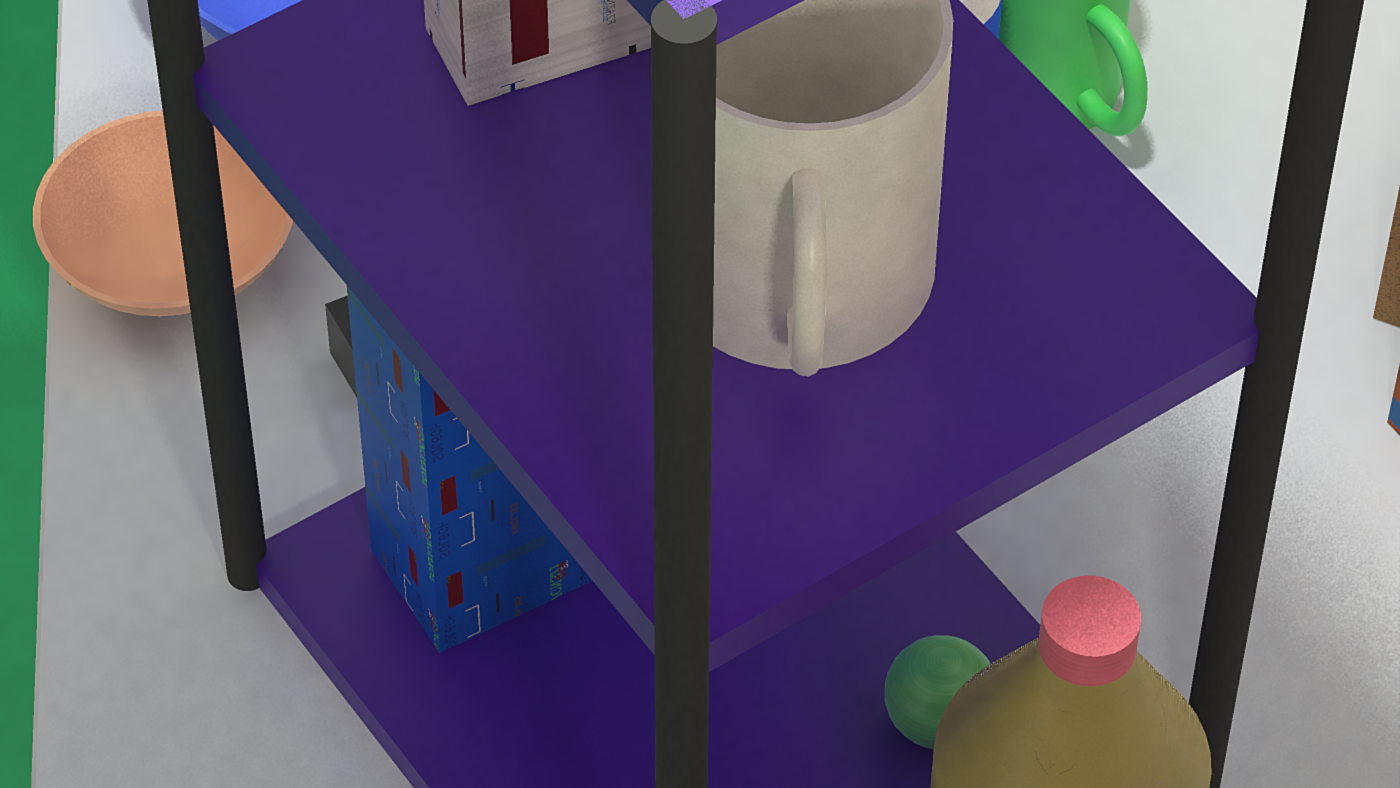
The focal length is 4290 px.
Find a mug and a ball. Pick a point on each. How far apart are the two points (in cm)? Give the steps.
Mug: pixel (828, 190), depth ≈ 130.5 cm
Ball: pixel (928, 683), depth ≈ 159.0 cm
Difference in the image plane ≈ 17.5 cm
Depth difference = 159.0 − 130.5 = 28.5 cm
Distance = √(difference in the image plane² + depth difference²) = √(17.5² + 28.5²) = 33.4 cm
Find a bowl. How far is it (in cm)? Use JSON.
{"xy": [133, 219], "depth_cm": 179.6}
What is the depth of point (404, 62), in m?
1.45
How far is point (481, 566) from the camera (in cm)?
161.8
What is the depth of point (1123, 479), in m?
1.72
